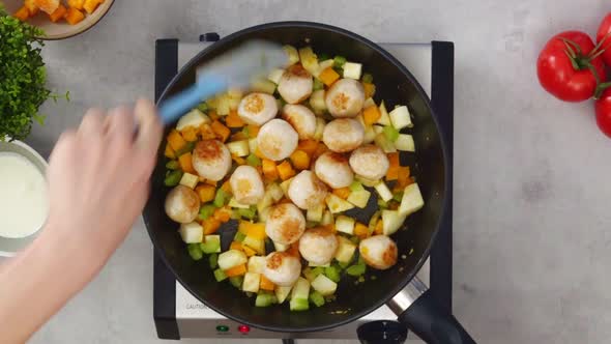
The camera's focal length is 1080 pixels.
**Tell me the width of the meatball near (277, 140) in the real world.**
Approximately 3.5 cm.

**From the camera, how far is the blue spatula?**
Approximately 90.3 cm.

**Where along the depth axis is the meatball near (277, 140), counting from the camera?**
Approximately 88.3 cm.

